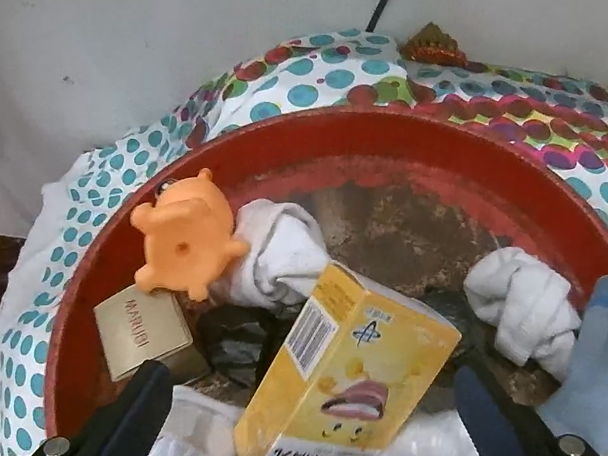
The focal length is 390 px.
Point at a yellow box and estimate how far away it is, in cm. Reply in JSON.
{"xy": [363, 352], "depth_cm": 12.3}
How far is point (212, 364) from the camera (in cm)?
19.4
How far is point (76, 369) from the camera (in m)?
0.18
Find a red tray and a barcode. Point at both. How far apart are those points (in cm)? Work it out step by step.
Red tray: pixel (408, 197), depth ≈ 25.6 cm
Barcode: pixel (313, 329), depth ≈ 13.2 cm
Difference across the image ≈ 9.1 cm
Depth difference = 25.6 - 13.2 = 12.4 cm
Distance = √(difference across the image² + depth difference²) = √(9.1² + 12.4²) = 15.4 cm
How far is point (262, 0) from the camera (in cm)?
35.0
